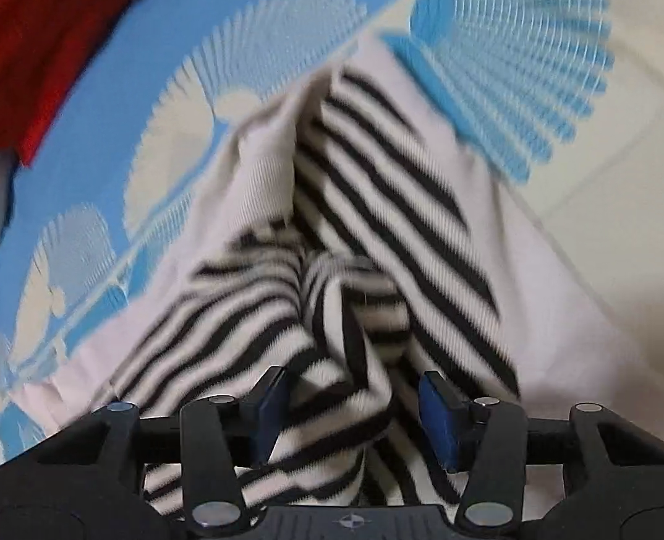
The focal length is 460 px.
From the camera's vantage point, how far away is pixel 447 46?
230 millimetres

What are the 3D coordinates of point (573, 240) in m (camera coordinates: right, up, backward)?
(0.098, 0.012, -0.171)

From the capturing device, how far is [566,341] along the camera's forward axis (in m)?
0.161

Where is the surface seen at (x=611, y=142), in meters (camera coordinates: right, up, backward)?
(0.119, 0.055, -0.167)

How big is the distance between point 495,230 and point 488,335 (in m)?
0.043

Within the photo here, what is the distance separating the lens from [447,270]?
0.581 feet

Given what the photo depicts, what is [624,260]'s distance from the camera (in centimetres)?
15.6

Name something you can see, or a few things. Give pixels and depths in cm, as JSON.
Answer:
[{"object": "striped garment", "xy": [358, 239], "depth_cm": 20.5}]

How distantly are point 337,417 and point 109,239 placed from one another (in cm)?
34.4

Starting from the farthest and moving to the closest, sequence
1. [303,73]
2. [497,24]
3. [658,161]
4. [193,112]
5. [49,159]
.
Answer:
[49,159] > [193,112] > [303,73] > [497,24] > [658,161]

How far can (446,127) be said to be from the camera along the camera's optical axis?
187mm

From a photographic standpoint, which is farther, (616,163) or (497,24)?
(497,24)

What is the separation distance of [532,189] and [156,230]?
281mm

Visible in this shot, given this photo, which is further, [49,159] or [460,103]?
[49,159]

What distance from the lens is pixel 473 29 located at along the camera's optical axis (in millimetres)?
221

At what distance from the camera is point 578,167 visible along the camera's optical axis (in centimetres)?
17.5

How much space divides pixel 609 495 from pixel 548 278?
0.132m

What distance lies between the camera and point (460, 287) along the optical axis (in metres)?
0.173
